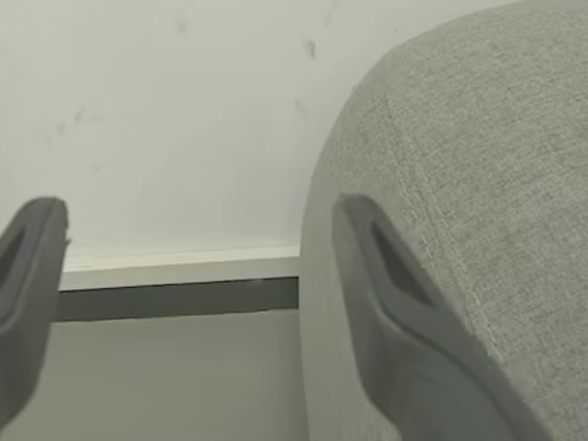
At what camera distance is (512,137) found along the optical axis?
0.743 feet

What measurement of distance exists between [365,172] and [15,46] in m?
0.310

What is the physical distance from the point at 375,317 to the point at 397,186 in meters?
0.162

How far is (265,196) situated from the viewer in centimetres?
54.1

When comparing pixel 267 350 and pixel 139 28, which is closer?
pixel 139 28

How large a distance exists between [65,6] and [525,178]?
35.1 centimetres

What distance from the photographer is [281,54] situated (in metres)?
0.470

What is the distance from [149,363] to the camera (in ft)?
1.928

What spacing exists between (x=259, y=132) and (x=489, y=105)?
0.281 meters

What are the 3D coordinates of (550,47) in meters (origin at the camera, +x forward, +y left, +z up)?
(0.262, -0.097, 0.066)

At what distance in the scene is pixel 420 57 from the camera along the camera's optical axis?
11.67 inches

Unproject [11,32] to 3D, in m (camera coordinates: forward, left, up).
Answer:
(0.449, 0.201, 0.134)

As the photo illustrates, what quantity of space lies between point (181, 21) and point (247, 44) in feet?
0.161

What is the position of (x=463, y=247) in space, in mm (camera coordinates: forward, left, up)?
(206, -50, -8)

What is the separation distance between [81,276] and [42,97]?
0.557ft

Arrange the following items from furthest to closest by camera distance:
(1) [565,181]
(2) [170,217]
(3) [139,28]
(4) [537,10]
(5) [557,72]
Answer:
(2) [170,217] > (3) [139,28] > (4) [537,10] > (5) [557,72] > (1) [565,181]

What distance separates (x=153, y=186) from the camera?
53.2 cm

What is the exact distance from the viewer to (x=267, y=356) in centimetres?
58.6

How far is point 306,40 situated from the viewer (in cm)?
46.5

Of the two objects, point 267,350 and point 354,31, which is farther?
point 267,350

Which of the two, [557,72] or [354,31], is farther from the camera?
[354,31]

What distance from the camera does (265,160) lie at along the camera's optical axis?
0.522 meters

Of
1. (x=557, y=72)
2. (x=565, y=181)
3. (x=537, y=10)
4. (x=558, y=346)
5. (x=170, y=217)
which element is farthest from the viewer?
(x=170, y=217)
